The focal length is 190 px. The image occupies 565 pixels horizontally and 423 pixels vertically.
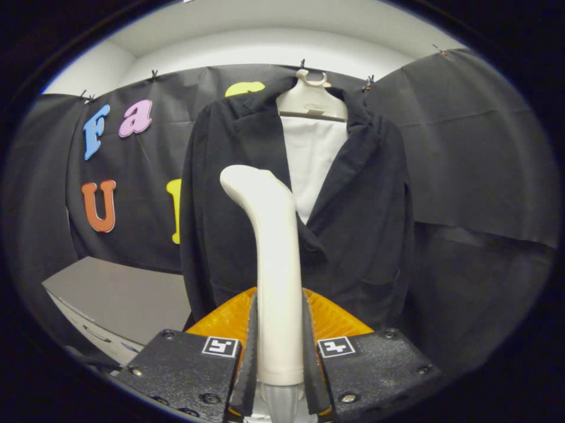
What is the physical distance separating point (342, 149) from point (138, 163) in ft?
2.757

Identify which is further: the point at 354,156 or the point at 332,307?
the point at 354,156

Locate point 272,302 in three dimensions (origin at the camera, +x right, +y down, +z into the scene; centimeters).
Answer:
(-0.7, 6.5, 10.6)

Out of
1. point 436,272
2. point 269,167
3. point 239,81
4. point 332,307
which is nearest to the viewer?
point 332,307

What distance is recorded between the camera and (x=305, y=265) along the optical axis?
278 mm

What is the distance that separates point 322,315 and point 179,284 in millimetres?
479

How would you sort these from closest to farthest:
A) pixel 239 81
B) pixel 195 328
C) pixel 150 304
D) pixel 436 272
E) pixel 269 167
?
pixel 195 328 → pixel 269 167 → pixel 150 304 → pixel 436 272 → pixel 239 81

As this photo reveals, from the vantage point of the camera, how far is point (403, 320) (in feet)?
1.778

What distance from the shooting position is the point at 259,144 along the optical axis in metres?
0.252

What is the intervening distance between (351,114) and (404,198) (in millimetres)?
208

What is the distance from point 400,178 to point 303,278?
275mm

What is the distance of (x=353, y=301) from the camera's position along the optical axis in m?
0.290

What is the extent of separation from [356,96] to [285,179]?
96.3cm

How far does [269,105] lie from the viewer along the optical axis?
10.33 inches

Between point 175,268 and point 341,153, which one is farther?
point 175,268

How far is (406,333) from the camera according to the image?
49.9cm

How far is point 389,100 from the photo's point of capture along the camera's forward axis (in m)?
0.598

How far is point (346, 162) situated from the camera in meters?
0.271

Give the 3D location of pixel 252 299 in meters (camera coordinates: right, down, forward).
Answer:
(-0.021, 0.070, 0.117)

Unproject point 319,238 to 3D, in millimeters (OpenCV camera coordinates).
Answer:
(56, 47, 281)

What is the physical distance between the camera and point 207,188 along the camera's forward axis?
0.262 metres

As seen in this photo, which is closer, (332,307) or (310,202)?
(332,307)

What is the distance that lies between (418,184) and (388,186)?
34.8cm
